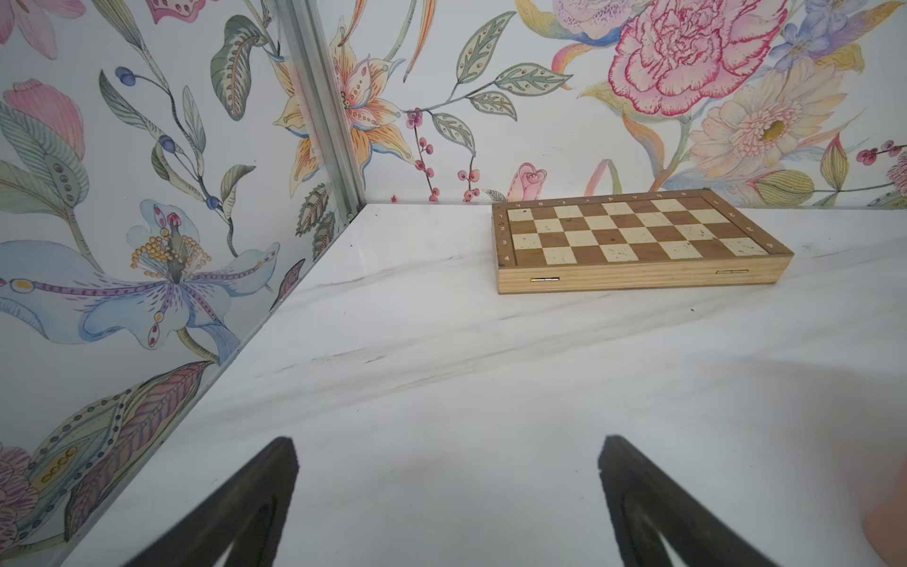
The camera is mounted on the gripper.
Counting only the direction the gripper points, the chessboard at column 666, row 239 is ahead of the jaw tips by 8.2 inches.
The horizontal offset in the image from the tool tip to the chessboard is 7.7 inches to the right.
